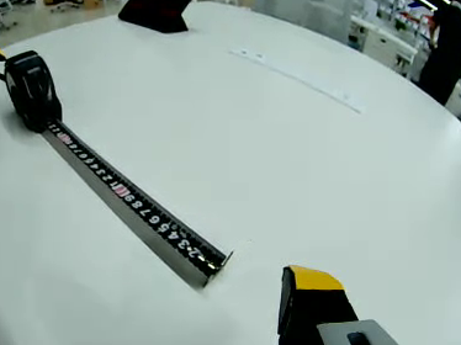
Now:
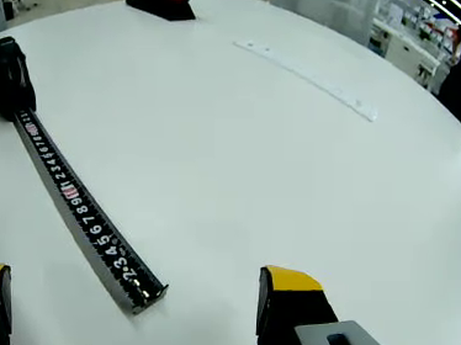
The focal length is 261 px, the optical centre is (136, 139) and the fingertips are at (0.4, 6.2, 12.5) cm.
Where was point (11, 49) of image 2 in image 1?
[37, 63]
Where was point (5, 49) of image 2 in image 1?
[30, 63]
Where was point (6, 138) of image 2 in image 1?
[37, 149]
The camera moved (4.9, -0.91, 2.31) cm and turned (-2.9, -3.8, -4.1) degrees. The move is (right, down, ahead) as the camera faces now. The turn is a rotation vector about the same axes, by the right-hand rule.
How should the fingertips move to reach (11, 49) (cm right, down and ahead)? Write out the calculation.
Same point in image 1: (37, 63)
Lens distortion: too large to triangulate
Depth by eye ≈ 25.2 cm
Right of the camera ≈ -13.7 cm
Down from the camera ≈ -9.8 cm
Offset = (right, down, depth) - fingertips = (-13.7, -9.8, 25.2) - (0.4, 6.2, 12.5) = (-14.1, -16.0, 12.7) cm
Would the fingertips close on that exact spot? no
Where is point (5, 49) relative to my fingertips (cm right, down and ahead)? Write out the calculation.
Same point in image 1: (30, 63)
Lens distortion: too large to triangulate
Depth by eye ≈ 24.9 cm
Right of the camera ≈ -14.3 cm
Down from the camera ≈ -9.8 cm
Offset = (right, down, depth) - fingertips = (-14.3, -9.8, 24.9) - (0.4, 6.2, 12.5) = (-14.7, -16.0, 12.4) cm
Would the fingertips close on that exact spot? no
